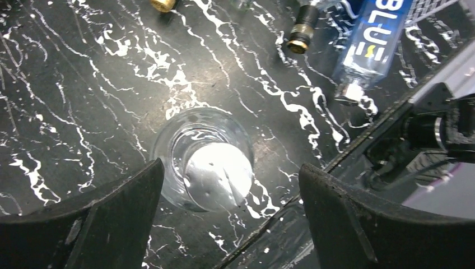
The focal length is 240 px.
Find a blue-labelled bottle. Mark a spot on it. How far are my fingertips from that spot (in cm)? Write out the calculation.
Where the fingertips would meet: at (229, 165), depth ≈ 14.9 cm
Blue-labelled bottle: at (363, 64), depth ≈ 31.4 cm
Forward = object depth − fingertip depth = 31.4 − 14.9 = 16.5 cm
Right of the fingertips ≈ 17.3 cm
Down from the fingertips ≈ -11.2 cm
Straight-line distance = √(forward² + right² + down²) = √(16.5² + 17.3² + (-11.2)²) = 26.4 cm
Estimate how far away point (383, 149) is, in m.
0.390
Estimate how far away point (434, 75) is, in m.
0.422
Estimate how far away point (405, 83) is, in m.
0.410
